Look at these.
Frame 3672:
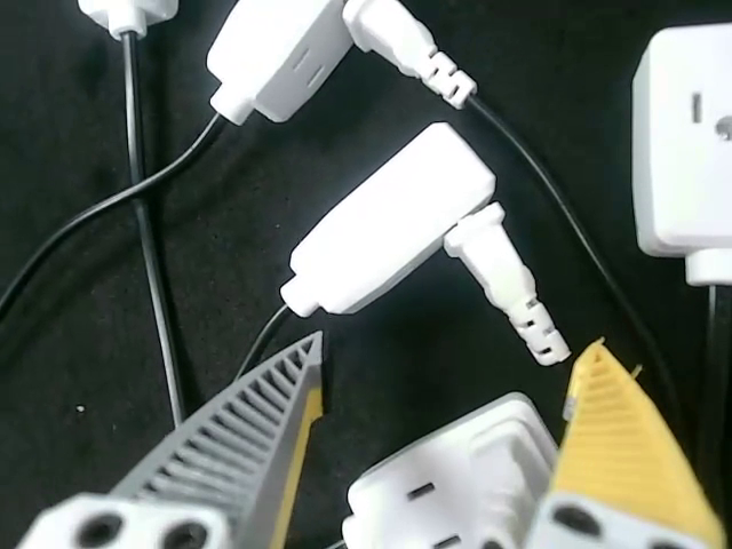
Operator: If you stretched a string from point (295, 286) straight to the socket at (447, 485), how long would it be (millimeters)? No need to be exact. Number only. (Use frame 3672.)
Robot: 56
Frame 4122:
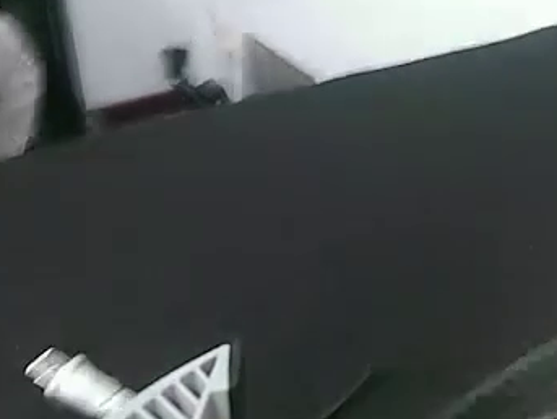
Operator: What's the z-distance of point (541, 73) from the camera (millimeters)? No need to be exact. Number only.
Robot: 544
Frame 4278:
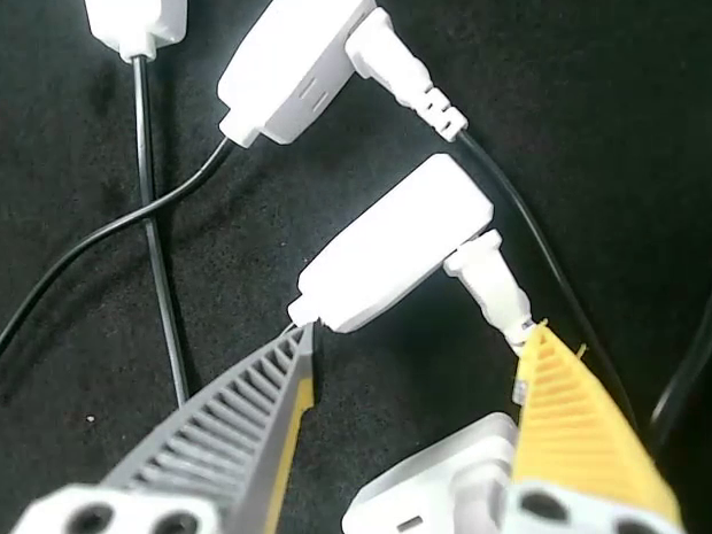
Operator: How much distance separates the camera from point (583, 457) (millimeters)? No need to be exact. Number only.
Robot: 87
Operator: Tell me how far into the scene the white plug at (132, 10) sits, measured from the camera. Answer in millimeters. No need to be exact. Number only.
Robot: 163
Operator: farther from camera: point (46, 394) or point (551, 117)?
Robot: point (46, 394)
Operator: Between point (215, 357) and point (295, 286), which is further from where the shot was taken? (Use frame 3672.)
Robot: point (215, 357)
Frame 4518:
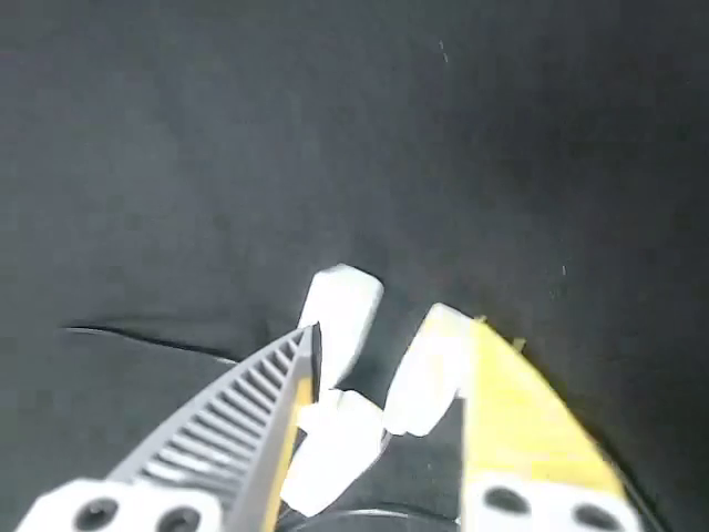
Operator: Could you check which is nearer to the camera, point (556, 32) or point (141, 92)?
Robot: point (556, 32)
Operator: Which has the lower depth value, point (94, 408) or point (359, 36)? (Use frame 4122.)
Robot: point (94, 408)
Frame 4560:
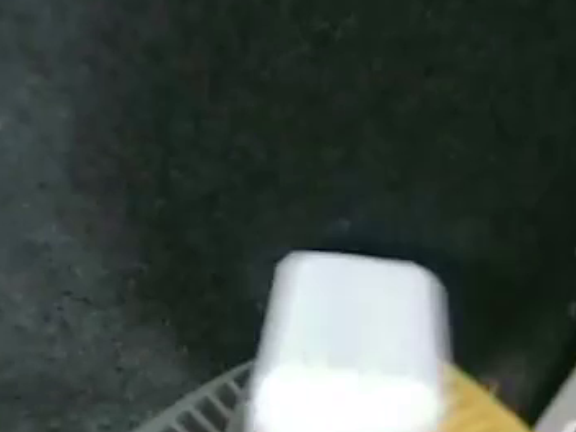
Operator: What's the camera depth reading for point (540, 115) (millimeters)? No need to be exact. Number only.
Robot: 101
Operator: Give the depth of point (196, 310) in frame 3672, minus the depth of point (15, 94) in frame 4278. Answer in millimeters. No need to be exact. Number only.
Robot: -33
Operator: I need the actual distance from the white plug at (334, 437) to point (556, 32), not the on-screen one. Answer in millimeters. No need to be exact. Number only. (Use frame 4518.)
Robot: 189
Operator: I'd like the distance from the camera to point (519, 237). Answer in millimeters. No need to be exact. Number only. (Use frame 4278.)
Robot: 143
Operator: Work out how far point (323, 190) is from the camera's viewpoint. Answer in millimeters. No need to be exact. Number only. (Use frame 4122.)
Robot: 438
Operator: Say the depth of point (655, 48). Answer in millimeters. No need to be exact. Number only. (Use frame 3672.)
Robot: 116
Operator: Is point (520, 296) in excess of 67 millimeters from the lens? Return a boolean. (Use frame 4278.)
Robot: True
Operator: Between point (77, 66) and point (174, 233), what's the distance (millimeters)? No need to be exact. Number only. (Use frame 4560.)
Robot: 26
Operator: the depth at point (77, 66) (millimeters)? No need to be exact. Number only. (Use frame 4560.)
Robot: 97
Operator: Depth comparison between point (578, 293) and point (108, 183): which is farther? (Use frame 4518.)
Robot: point (108, 183)
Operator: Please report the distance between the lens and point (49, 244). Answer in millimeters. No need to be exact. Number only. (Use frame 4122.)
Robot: 397
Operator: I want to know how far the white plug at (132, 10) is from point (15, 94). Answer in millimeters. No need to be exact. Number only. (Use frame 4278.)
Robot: 63
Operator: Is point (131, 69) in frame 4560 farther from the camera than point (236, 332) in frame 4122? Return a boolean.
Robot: False
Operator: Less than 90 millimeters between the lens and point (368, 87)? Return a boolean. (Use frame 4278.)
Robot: False
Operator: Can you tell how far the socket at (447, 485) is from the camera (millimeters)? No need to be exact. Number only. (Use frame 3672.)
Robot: 115
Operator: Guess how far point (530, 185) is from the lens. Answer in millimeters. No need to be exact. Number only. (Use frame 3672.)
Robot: 133
